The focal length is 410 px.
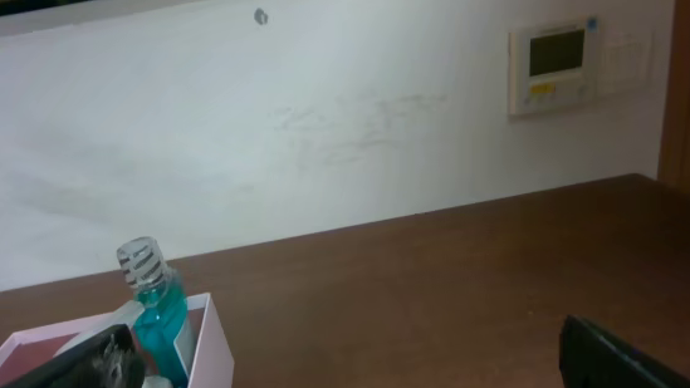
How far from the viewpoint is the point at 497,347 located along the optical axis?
1.320 feet

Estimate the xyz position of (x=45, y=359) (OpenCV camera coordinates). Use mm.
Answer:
(-297, 165, 390)

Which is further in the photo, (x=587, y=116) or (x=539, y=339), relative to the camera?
(x=587, y=116)

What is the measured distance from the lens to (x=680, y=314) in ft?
1.344

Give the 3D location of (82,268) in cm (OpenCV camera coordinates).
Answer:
(-43.4, 12.3, 65.3)

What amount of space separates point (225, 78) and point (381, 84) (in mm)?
224

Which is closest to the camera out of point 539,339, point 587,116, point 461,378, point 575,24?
point 461,378

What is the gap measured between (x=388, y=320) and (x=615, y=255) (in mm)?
296

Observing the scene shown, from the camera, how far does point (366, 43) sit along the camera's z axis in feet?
1.889

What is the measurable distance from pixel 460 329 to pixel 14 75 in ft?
2.155

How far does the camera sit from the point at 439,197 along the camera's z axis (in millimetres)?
680

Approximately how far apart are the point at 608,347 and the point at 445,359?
35.2cm

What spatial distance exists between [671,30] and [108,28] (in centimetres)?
80.4

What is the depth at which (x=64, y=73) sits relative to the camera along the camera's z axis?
21.40 inches

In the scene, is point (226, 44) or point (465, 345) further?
point (226, 44)

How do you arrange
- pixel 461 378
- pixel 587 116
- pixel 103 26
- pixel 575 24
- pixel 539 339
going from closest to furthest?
pixel 461 378, pixel 539 339, pixel 103 26, pixel 575 24, pixel 587 116

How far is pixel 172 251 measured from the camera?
0.661 metres

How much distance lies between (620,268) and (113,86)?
0.693m

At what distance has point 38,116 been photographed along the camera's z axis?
1.834ft

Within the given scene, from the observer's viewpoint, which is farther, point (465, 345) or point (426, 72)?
point (426, 72)

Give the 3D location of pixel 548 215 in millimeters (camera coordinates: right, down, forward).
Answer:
(305, 32, 620)

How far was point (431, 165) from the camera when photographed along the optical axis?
65.6 cm

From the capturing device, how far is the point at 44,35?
0.525m
